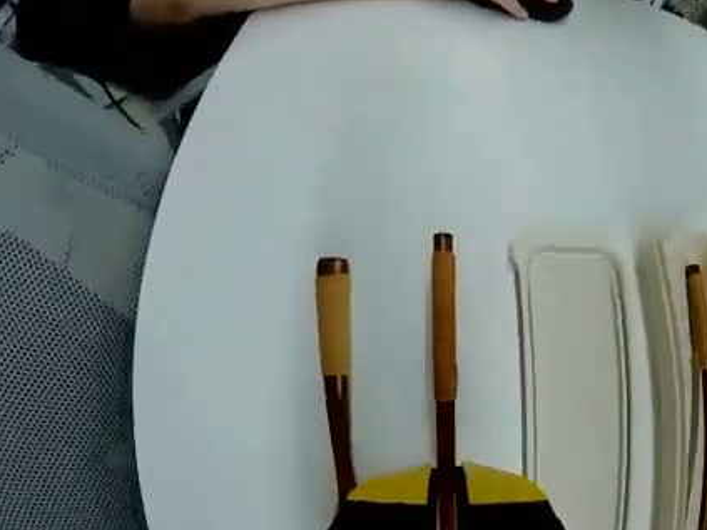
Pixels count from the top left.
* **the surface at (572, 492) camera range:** 114 mm
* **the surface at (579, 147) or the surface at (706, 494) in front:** the surface at (706, 494)
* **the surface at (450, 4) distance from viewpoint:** 243 mm
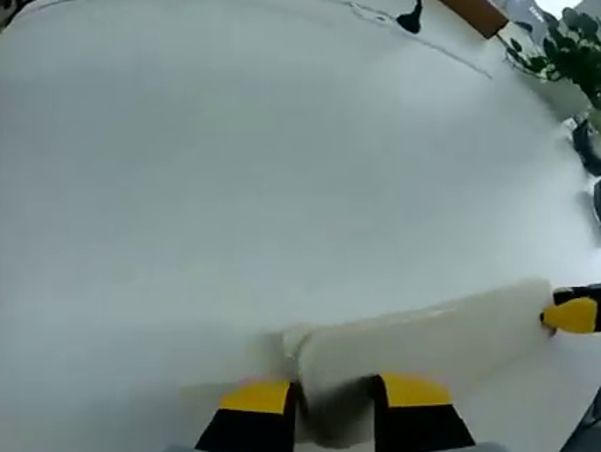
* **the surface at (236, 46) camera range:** 213 mm
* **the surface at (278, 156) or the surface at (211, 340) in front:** the surface at (211, 340)
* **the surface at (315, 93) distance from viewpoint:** 217 mm
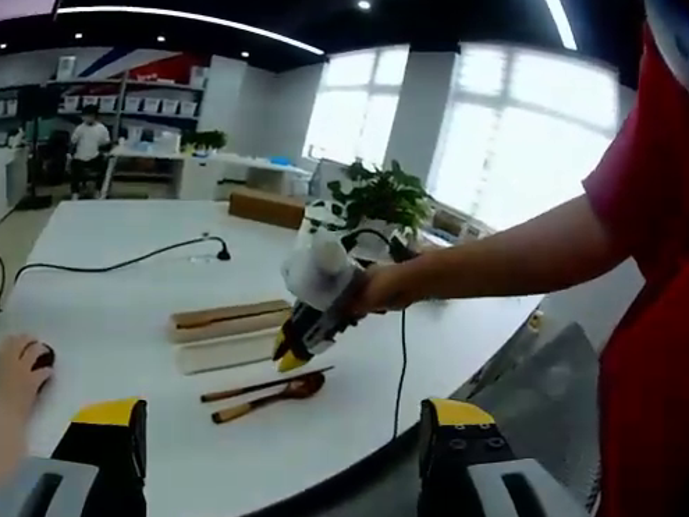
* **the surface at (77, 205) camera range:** 754 mm
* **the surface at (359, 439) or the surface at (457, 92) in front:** the surface at (359, 439)
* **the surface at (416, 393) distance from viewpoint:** 467 mm
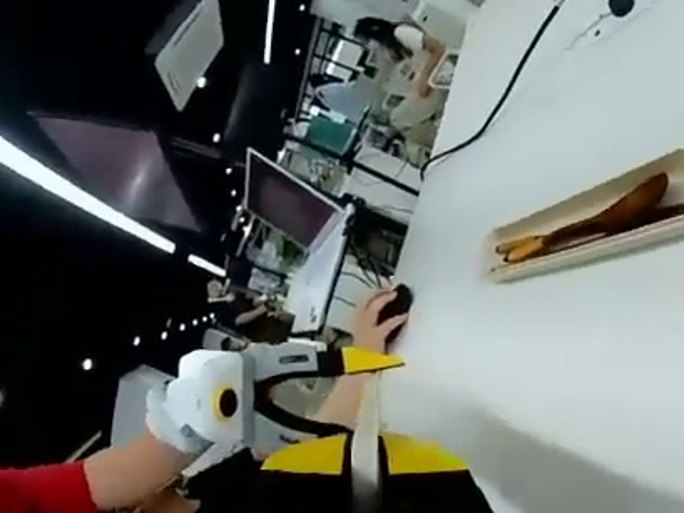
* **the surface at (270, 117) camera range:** 2015 mm
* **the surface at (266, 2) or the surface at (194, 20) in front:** the surface at (194, 20)
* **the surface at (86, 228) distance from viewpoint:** 2836 mm
